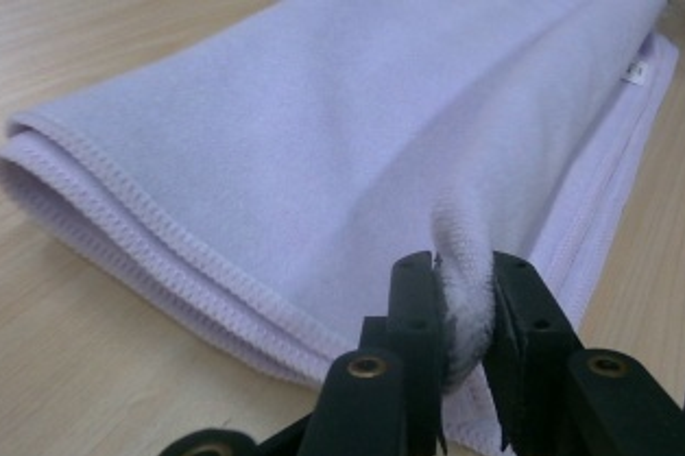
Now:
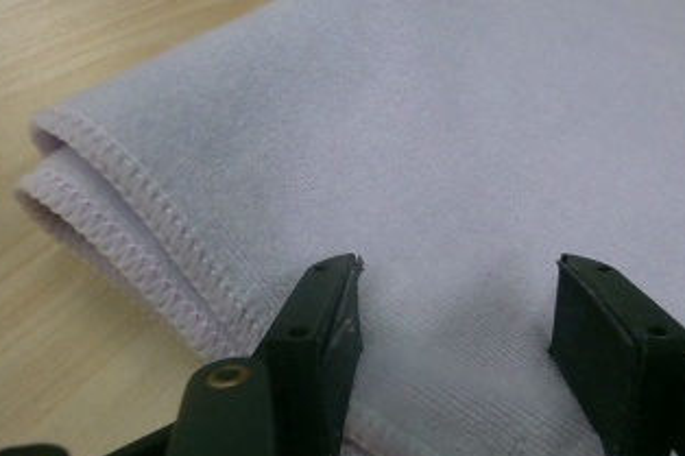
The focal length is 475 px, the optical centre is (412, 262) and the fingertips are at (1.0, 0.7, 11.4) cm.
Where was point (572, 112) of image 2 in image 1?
[419, 119]
